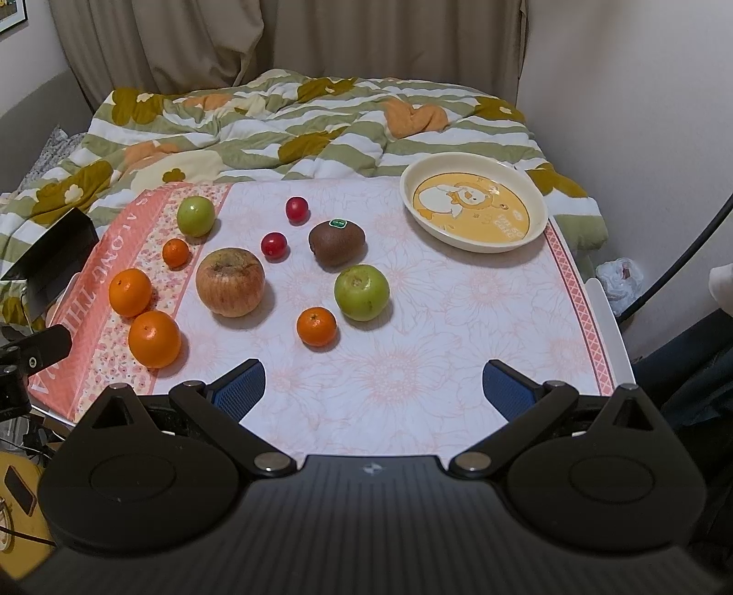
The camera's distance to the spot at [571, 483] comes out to 4.4 centimetres.
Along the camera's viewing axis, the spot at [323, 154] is 76.9 centimetres out.
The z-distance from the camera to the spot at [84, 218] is 67.9 centimetres.
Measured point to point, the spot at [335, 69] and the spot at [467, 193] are 126.0 centimetres apart.
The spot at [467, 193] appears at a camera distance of 46.4 centimetres.
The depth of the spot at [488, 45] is 120.7 centimetres.
